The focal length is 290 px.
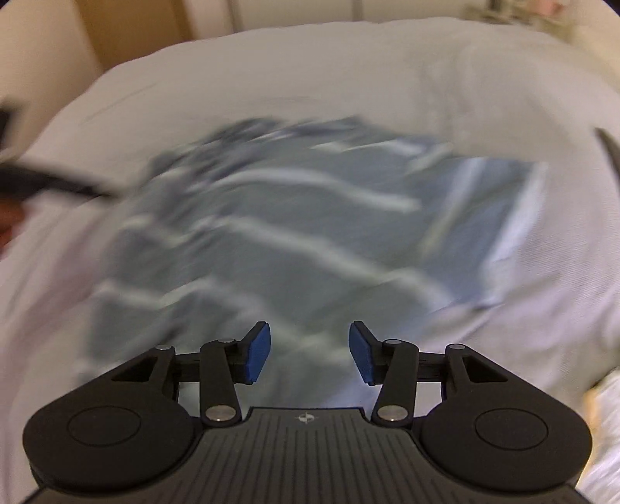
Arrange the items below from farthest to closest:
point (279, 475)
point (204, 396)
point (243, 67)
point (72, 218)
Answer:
point (243, 67), point (72, 218), point (204, 396), point (279, 475)

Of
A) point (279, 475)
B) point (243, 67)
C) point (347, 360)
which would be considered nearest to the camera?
point (279, 475)

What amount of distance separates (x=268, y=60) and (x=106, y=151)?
36.2cm

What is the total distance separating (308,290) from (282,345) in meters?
0.045

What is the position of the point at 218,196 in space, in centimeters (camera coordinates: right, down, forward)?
(-8.5, -6.7, 28.2)

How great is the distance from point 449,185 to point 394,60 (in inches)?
12.98

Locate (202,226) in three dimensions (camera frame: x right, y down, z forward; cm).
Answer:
(-9.4, -3.4, 26.3)

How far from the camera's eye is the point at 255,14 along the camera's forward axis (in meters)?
1.282

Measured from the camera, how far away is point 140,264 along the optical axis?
0.248 m

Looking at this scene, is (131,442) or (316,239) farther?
(316,239)

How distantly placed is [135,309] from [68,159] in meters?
0.437

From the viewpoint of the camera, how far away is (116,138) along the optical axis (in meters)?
0.405

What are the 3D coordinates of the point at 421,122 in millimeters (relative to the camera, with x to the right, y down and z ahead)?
(142, -168, 302)

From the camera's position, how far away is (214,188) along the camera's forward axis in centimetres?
28.9

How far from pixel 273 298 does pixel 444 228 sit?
154 millimetres

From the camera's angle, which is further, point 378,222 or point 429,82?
point 429,82

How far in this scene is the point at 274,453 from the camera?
0.152 ft

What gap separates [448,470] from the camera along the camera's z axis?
0.125ft

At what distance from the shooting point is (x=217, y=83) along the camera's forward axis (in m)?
0.459

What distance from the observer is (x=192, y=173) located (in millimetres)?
310

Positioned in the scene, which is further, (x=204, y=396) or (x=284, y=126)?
(x=284, y=126)

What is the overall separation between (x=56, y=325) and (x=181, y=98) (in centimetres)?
43.1

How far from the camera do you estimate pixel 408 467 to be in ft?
0.133
